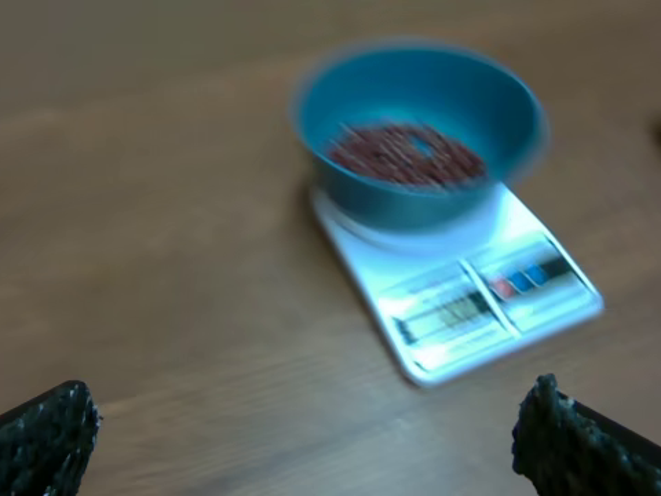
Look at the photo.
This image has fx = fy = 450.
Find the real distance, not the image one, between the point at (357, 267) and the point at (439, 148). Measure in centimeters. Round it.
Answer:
Approximately 13 cm
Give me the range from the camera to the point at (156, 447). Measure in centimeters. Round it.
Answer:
Approximately 27 cm
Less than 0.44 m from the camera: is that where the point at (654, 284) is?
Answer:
Yes
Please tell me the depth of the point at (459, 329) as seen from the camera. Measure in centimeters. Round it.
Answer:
Approximately 30 cm
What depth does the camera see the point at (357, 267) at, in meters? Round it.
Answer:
Approximately 0.33 m
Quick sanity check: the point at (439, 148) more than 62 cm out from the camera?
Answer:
No
